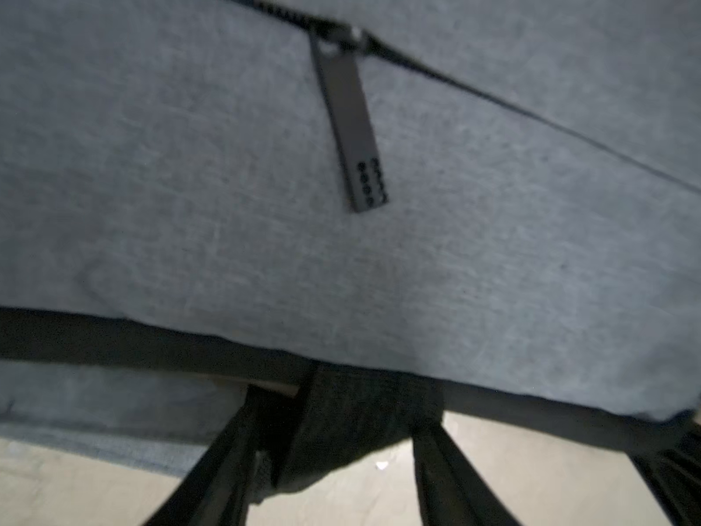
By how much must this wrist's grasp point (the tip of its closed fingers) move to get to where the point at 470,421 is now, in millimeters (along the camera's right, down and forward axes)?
(54, 15, 33)

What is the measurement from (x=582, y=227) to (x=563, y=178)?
0.049 ft

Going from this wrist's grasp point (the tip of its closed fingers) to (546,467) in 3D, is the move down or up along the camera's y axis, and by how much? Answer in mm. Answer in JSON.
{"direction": "down", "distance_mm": 41}

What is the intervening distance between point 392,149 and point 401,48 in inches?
0.81

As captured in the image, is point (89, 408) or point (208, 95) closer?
point (208, 95)

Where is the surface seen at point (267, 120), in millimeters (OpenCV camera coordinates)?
(-20, -31, 68)

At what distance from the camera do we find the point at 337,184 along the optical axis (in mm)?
73

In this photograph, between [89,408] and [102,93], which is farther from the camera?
[89,408]

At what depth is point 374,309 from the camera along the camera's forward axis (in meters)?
0.083

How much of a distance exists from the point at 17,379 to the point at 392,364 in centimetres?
10.7

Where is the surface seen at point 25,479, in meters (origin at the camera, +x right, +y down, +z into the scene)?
(-0.112, 0.070, 0.099)

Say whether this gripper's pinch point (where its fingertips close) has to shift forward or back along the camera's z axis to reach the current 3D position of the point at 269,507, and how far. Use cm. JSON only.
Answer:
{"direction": "forward", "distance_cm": 2.2}

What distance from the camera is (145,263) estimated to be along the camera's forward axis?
71 mm

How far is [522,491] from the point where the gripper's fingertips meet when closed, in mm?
107

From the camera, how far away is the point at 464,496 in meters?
0.065

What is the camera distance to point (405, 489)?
0.129m

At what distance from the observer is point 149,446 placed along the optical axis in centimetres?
9.3

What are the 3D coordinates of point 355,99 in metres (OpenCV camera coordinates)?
(0.001, -0.035, 0.066)

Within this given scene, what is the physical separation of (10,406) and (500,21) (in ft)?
0.533

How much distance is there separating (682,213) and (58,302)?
0.173 metres

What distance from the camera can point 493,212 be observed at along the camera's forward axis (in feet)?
0.258

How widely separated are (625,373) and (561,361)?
0.032m

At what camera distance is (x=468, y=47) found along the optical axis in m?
0.068

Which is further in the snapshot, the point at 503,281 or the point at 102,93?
the point at 503,281

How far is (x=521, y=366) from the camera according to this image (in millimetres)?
92
